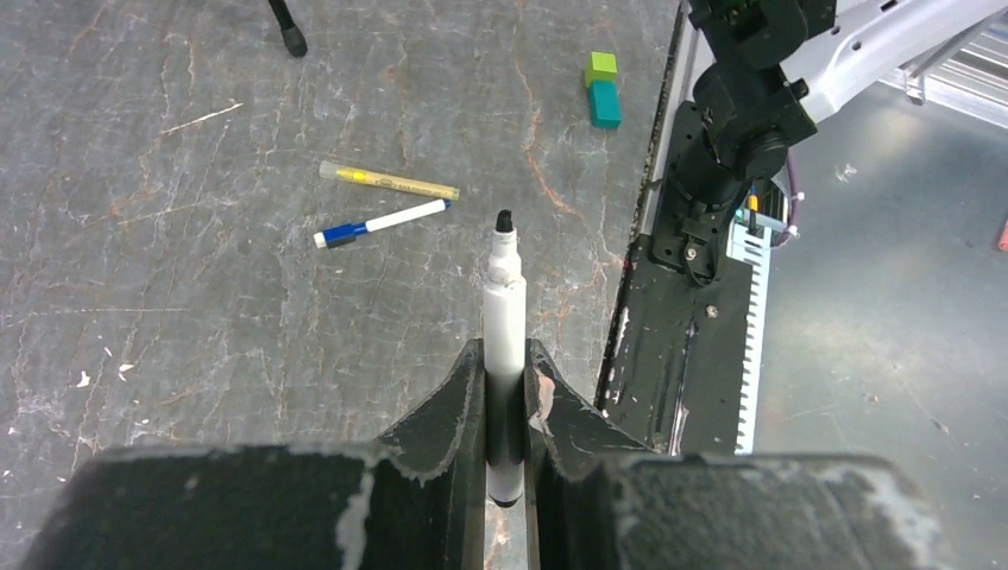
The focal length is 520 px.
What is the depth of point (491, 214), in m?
0.454
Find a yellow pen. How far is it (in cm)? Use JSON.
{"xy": [334, 171], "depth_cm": 43.4}
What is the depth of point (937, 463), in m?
0.438
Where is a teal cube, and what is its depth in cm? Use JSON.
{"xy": [603, 95], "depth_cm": 51.5}
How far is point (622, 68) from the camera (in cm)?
55.2
